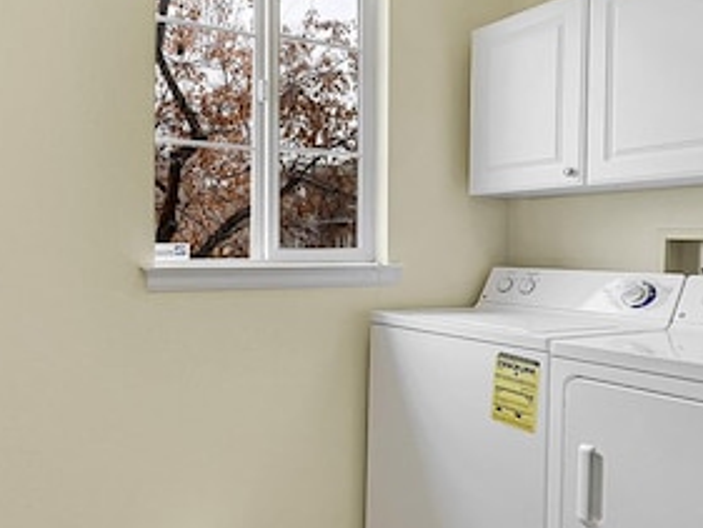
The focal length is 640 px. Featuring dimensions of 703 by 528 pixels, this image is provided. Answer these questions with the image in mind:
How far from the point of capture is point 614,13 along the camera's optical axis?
2089 millimetres

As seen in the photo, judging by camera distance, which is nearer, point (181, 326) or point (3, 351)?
point (3, 351)

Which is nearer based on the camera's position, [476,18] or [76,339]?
[76,339]

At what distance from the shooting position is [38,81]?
5.32 ft

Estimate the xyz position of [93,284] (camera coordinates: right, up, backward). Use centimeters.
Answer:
(-75, -6, -173)

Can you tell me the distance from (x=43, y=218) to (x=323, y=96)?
1130 millimetres

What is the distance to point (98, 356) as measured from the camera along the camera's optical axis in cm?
174

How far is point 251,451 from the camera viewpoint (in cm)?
206

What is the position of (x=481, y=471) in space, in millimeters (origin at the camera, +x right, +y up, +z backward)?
(339, -582, -1878)

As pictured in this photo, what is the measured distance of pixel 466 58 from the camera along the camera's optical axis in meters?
2.59

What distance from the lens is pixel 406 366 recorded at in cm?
213

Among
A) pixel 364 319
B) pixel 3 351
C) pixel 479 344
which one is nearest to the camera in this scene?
pixel 3 351

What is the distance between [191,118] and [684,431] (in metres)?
1.59

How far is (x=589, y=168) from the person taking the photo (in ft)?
7.13

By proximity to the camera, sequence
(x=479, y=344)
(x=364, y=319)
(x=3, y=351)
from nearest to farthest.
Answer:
(x=3, y=351) → (x=479, y=344) → (x=364, y=319)

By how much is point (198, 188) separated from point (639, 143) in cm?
134

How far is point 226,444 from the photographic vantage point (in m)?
2.01

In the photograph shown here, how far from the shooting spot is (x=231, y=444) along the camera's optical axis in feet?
6.62

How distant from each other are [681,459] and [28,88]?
5.88ft

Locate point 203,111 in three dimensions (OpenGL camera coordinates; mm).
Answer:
(-514, 516, -2087)

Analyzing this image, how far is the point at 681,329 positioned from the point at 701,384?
63 cm

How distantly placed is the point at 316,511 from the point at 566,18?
184 cm
